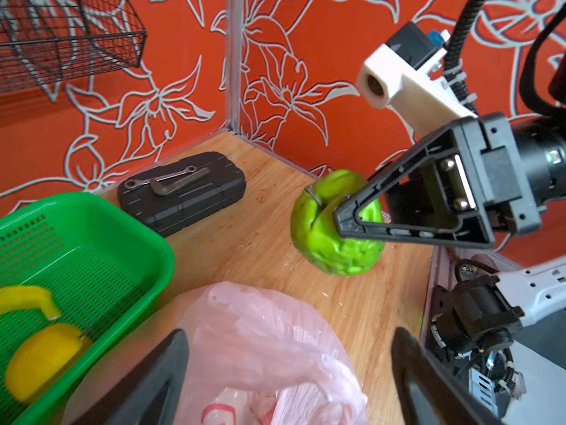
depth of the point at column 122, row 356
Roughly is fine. About 29 centimetres.
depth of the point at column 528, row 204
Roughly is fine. About 12 centimetres.
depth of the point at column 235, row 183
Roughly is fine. About 55 centimetres.
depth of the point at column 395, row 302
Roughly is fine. About 48 centimetres.
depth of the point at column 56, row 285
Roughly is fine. About 40 centimetres.
